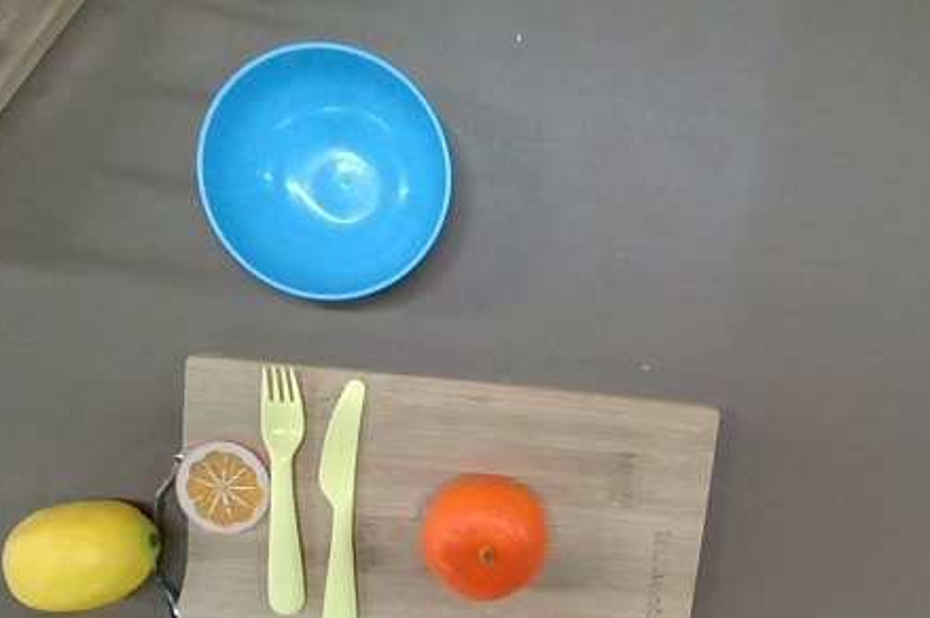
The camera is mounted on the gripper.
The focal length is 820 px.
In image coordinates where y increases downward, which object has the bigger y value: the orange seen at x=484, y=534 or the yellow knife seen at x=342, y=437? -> The orange.
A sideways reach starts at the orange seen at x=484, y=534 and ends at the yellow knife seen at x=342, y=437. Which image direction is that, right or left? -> Left.
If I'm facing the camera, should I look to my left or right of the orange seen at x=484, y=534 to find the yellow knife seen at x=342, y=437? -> Right.
